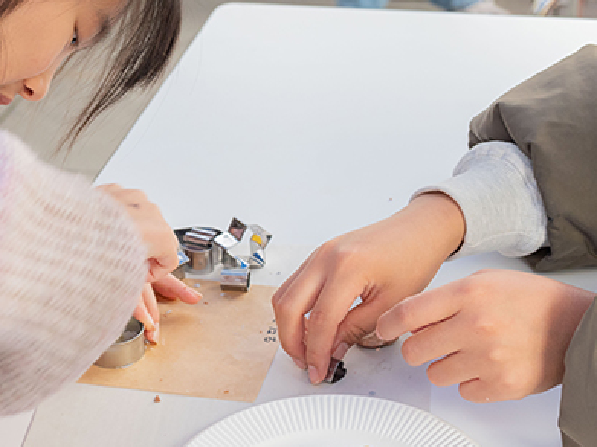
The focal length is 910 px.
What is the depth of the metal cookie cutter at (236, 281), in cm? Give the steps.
Opposite edges: (219, 279), (250, 279)
Physical size across the view ≈ 2.7 cm
Size in the image = 250 - 219 = 31 px
Depth = focal length * physical size / size in the image = 910 * 2.7 / 31 = 79.3 cm
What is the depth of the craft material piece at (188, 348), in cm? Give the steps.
Opposite edges: (86, 371), (260, 389)
Physical size across the view ≈ 14.1 cm
Size in the image = sqrt((260 - 86)^2 + (389 - 371)^2) = 175 px
Depth = focal length * physical size / size in the image = 910 * 14.1 / 175 = 73.3 cm
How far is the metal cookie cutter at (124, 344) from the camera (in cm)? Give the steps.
Opposite edges: (138, 320), (100, 367)
Physical size across the view ≈ 4.7 cm
Size in the image = sqrt((138 - 100)^2 + (367 - 320)^2) = 60 px
Depth = focal length * physical size / size in the image = 910 * 4.7 / 60 = 71.3 cm
